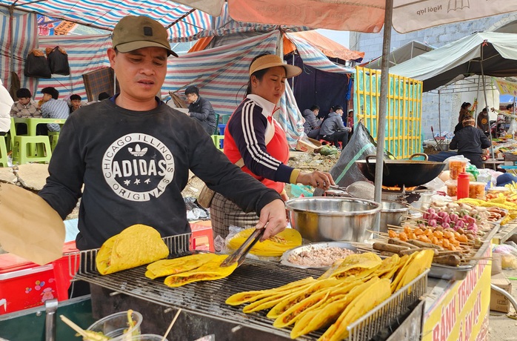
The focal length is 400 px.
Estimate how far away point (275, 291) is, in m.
1.252
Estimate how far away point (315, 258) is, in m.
2.004
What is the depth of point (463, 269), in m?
1.879
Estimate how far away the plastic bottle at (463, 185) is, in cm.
408.6
